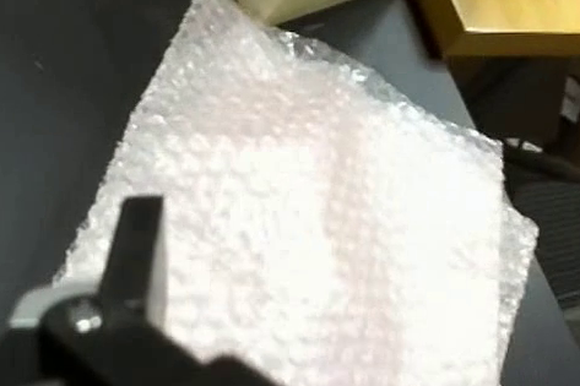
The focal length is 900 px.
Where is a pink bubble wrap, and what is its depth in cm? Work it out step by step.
Position in the image: (291, 222)
Edges: (127, 127), (511, 331)
Apparent size = √((511 - 127)² + (331 - 127)²) = 435 px
True size ≈ 23.8 cm
Depth = focal length · true size / apparent size = 900 · 23.8 / 435 = 49.2 cm
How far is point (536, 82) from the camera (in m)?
1.114
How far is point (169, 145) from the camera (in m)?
0.461
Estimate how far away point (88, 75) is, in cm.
46.8
